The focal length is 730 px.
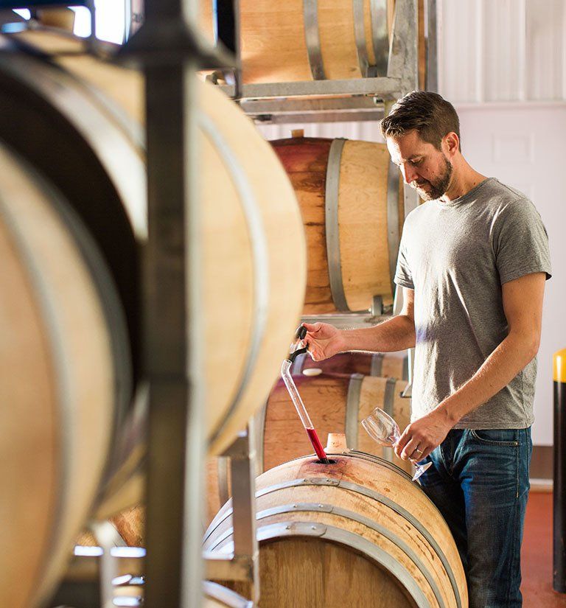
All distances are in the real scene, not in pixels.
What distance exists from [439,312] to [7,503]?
2.06m

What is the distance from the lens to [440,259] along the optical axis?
2.42 m

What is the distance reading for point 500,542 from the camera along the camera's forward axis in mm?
2238

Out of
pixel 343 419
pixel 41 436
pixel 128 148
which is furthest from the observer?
pixel 343 419

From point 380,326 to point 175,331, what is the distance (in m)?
2.25

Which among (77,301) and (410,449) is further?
(410,449)

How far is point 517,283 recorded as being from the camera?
2.21 meters

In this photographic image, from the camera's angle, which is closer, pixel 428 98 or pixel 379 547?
pixel 379 547

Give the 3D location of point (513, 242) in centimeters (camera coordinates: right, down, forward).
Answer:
(70, -19, 223)

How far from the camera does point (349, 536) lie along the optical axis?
66.1 inches

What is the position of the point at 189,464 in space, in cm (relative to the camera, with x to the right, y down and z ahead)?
(-7, 13, 58)

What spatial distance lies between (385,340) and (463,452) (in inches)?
23.3

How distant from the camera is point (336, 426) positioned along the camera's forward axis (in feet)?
9.80

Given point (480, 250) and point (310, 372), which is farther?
point (310, 372)

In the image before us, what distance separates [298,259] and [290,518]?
104cm

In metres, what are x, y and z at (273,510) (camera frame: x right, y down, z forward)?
(-0.02, 0.52, 1.83)

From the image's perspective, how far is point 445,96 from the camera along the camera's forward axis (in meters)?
6.26

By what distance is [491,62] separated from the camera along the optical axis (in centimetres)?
621

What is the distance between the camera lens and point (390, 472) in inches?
84.0

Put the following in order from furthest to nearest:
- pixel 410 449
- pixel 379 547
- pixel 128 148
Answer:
pixel 410 449 → pixel 379 547 → pixel 128 148

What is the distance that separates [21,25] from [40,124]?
0.71 feet

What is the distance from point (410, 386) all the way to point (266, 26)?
1556mm

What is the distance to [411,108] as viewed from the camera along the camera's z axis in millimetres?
2371
